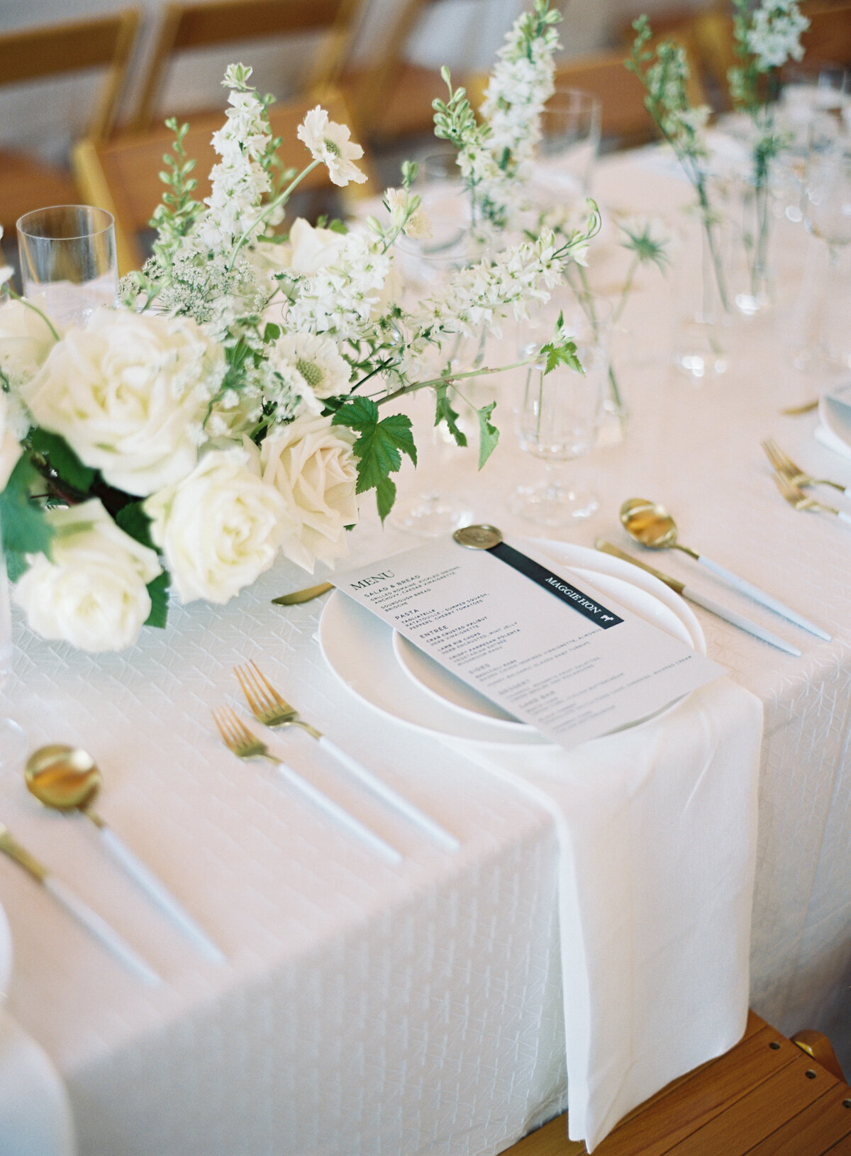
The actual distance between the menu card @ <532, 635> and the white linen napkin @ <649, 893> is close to 18 cm.
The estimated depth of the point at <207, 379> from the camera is 102 cm.
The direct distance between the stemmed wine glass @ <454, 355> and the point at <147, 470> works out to 39 cm.
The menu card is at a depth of 112 cm.
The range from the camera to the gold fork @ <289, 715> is 107 cm.
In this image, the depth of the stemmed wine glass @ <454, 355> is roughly 134 cm.
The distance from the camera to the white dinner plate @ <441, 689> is 109 cm.
